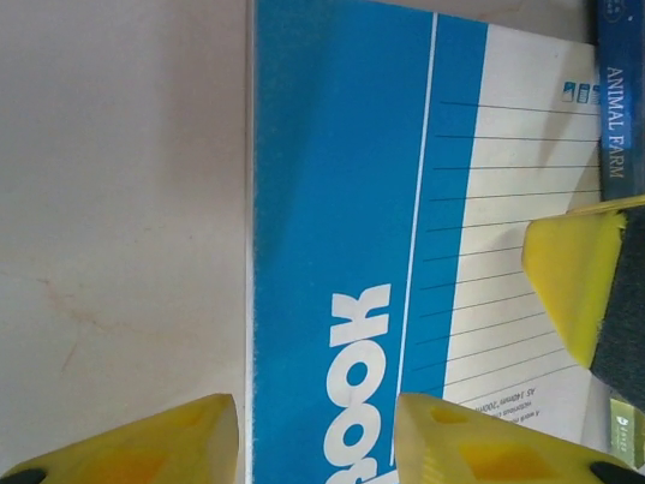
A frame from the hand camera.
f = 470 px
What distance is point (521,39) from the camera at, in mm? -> 126 mm
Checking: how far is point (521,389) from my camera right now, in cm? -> 16.2 cm
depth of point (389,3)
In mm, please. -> 104 mm
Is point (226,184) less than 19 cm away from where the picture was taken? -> yep
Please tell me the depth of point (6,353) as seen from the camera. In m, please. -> 0.081 m
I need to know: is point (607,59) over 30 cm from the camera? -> nope
